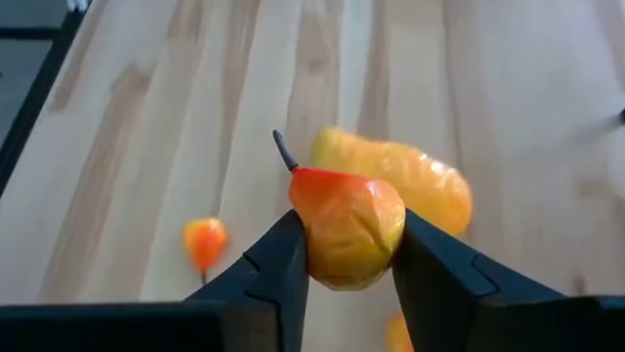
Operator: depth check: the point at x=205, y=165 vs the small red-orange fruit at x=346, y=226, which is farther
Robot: point at x=205, y=165
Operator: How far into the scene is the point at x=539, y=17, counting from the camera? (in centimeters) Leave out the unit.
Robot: 33.9
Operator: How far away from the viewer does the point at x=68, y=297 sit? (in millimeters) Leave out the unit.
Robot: 271
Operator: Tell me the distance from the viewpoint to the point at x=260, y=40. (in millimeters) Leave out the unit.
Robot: 355
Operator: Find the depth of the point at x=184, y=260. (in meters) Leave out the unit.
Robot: 0.275
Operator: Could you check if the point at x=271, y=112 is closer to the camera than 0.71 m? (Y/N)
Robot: Y.
